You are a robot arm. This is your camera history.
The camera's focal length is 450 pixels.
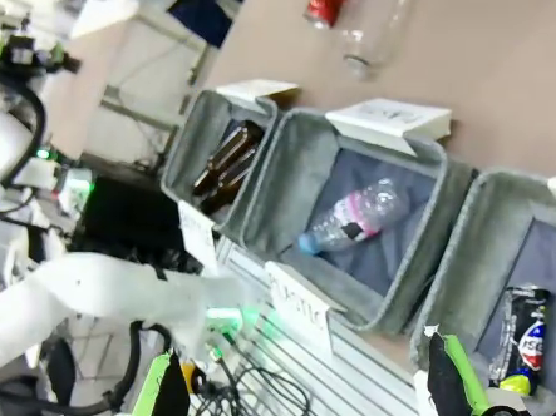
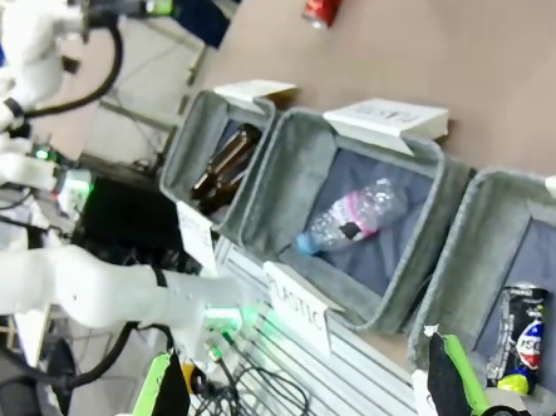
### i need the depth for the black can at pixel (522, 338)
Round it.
The camera sees the black can at pixel (522, 338) at a depth of 38 centimeters.

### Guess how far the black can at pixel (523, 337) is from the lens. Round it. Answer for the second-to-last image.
The black can at pixel (523, 337) has a depth from the camera of 38 centimeters.

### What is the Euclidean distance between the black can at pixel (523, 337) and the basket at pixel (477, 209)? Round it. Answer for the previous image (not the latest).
The Euclidean distance from the black can at pixel (523, 337) to the basket at pixel (477, 209) measures 14 centimeters.

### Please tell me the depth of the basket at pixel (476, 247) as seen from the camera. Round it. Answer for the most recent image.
The basket at pixel (476, 247) has a depth from the camera of 45 centimeters.

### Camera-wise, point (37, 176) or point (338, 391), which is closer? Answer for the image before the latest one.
Of the two, point (37, 176) and point (338, 391), the one nearest the camera is point (338, 391).

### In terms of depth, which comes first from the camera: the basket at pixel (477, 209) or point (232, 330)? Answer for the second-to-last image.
Comparing how far the basket at pixel (477, 209) and point (232, 330) are from the camera, the nearer is the basket at pixel (477, 209).

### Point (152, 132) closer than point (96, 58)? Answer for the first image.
No

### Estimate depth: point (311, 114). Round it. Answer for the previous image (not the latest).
The camera is separated from point (311, 114) by 61 centimeters.

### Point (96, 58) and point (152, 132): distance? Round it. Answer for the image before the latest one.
Measured point to point, point (96, 58) and point (152, 132) are 124 centimeters apart.

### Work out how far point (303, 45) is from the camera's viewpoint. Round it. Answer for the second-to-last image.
The photo places point (303, 45) at a depth of 82 centimeters.

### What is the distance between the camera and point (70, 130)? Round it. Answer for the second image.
From the lens, point (70, 130) is about 180 centimeters away.

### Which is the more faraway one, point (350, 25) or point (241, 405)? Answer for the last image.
From the camera's viewpoint, the farther of point (350, 25) and point (241, 405) is point (241, 405).

